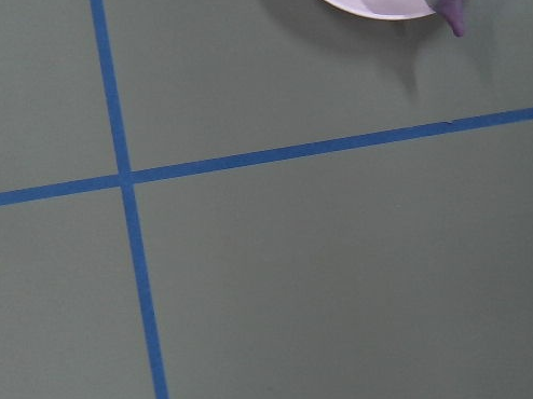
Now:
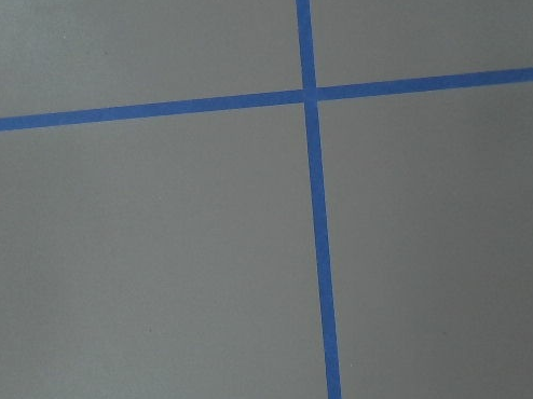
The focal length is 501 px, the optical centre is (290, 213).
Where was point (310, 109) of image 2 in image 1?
[126, 191]
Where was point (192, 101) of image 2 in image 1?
[11, 193]
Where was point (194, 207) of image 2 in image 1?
[20, 295]
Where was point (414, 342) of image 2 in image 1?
out of view
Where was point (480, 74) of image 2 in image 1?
[279, 150]
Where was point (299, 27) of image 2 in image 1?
[110, 117]
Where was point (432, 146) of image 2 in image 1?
[242, 217]
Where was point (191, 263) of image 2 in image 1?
[21, 350]
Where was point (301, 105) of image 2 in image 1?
[118, 188]
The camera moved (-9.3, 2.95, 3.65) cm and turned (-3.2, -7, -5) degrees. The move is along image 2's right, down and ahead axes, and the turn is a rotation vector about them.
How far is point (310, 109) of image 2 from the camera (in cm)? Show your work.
Same point in image 1: (126, 191)
Lens distortion: small
Without the rotation = (126, 191) rotated by (3.2, 7, 5) degrees = (194, 153)
Disparity in x = 194 - 310 = -116 px
Pixels from centre = 194 - 290 = -96 px
Depth = (focal length · move right - pixels from centre · move ahead) / disparity = (501 · (-9.3) - (-96) · 3.65) / (-116) = (-4659.3 - (-350.4)) / (-116) = -4308.9 / (-116) = 37.1 cm
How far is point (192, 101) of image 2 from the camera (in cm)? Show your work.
Same point in image 1: (11, 193)
Lens distortion: small
Without the rotation = (11, 193) rotated by (3.2, 7, 5) degrees = (89, 146)
Disparity in x = 89 - 192 = -103 px
Pixels from centre = 89 - 290 = -201 px
Depth = (focal length · move right - pixels from centre · move ahead) / disparity = (501 · (-9.3) - (-201) · 3.65) / (-103) = (-4659.3 - (-733.65)) / (-103) = -3925.65 / (-103) = 38.1 cm
